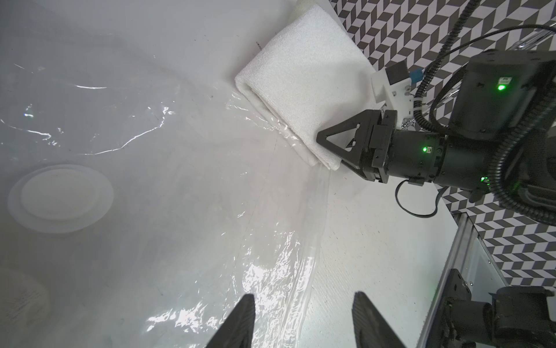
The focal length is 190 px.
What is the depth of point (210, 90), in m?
0.26
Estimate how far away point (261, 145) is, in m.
0.28
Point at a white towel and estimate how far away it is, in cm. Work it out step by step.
Location: (304, 82)
Edges: (278, 129), (360, 50)
Size in pixels = sqrt((360 - 278)**2 + (129 - 50)**2) = 114 px
True size ~ 19.7 cm
Distance from the camera = focal length * true size / size in pixels = 190 * 19.7 / 114 = 32.8 cm
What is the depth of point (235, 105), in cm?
27.5
